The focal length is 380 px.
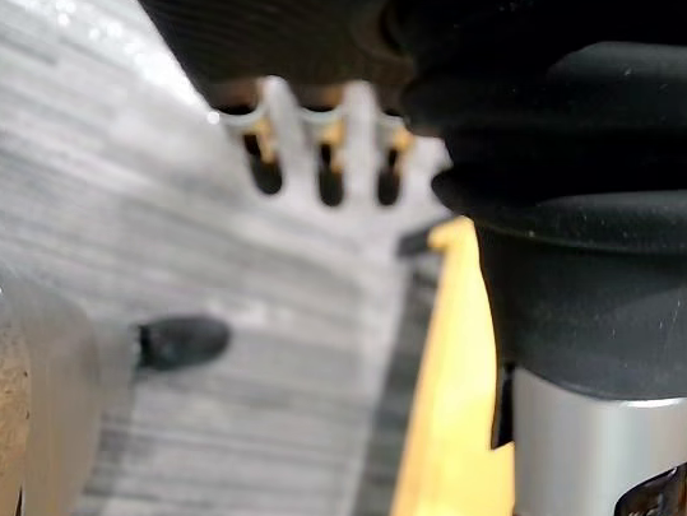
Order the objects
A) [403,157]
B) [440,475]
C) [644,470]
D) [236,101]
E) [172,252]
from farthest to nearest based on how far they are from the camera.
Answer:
[172,252], [440,475], [403,157], [236,101], [644,470]

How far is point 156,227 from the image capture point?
0.491 meters

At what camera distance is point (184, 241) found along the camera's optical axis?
50.3 cm

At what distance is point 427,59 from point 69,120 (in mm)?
546

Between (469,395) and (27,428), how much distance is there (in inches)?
16.20

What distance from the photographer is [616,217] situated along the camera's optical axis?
0.048m

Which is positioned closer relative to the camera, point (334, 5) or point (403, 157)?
point (334, 5)

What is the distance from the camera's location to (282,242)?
22.06 inches

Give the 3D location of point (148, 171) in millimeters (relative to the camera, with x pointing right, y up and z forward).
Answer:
(-249, 110, 499)

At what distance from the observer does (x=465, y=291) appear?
46.6 cm

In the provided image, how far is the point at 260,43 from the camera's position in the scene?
0.092 meters

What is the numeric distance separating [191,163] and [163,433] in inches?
13.65

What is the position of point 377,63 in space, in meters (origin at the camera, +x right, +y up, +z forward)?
(0.009, 0.048, 0.098)

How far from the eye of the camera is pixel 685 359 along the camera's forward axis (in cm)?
5.3

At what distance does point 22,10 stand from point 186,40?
0.567m

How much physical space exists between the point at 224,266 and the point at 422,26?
19.25 inches

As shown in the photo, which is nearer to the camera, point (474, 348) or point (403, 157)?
point (403, 157)

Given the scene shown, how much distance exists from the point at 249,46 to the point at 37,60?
0.539 m

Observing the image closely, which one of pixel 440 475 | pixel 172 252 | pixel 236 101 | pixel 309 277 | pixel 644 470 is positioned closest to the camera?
pixel 644 470

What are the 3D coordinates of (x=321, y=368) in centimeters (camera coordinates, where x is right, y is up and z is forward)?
(-3.1, -16.4, 55.2)

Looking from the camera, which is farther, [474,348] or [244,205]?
[244,205]

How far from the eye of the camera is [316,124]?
0.141 metres

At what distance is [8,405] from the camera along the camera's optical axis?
11.6 centimetres
